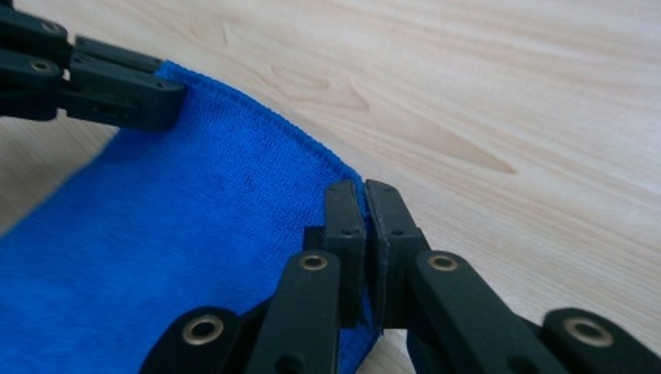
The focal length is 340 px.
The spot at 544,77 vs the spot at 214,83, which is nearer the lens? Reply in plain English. I'd say the spot at 214,83.
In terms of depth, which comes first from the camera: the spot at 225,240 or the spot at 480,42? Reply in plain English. the spot at 225,240
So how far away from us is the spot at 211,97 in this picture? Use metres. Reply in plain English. 0.142 m from the camera.
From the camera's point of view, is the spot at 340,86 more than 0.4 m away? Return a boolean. false
